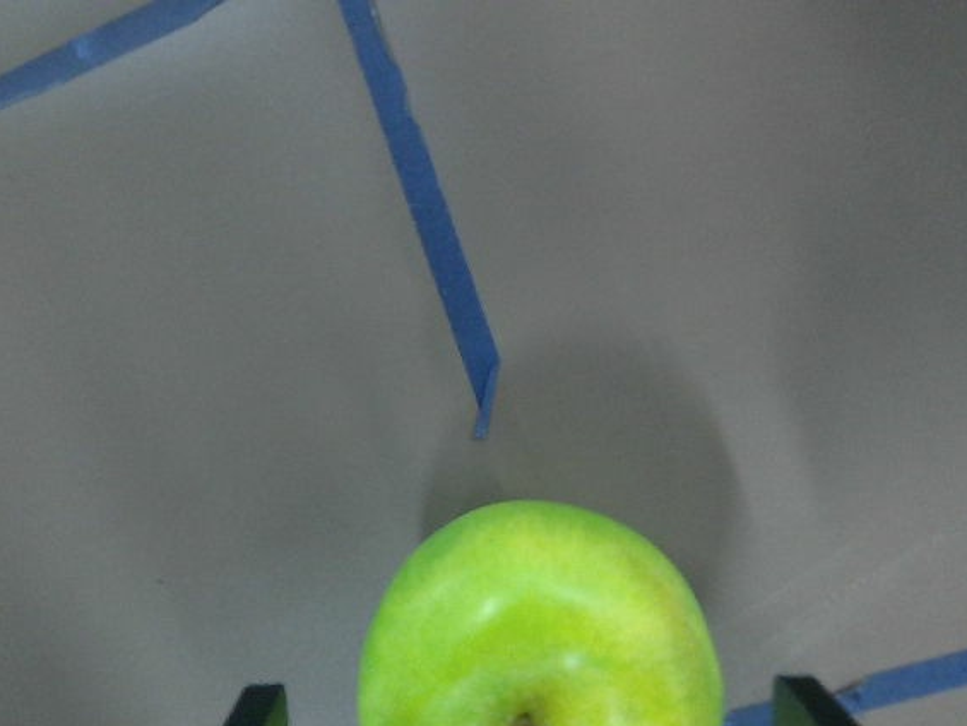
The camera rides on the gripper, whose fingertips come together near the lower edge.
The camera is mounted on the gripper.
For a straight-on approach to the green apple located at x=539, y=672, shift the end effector 0.3 cm to the right and 0.4 cm up.
